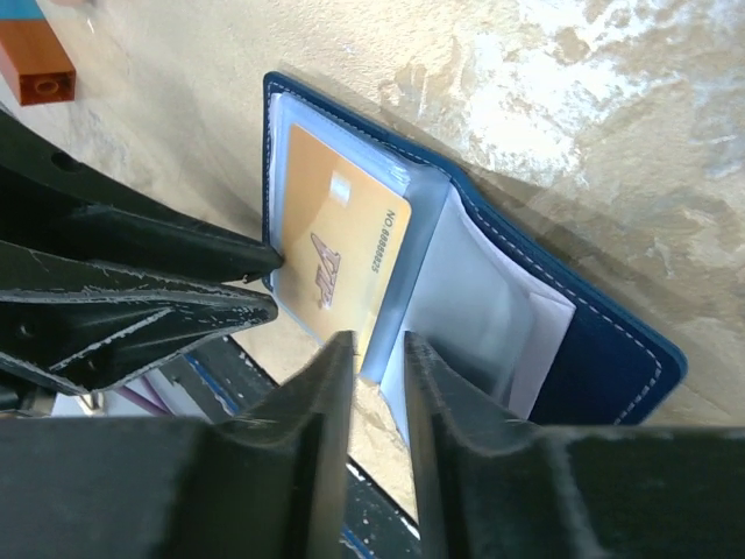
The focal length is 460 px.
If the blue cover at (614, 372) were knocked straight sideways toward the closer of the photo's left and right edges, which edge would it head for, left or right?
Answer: right
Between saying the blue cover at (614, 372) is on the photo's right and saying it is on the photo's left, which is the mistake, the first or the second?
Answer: the second
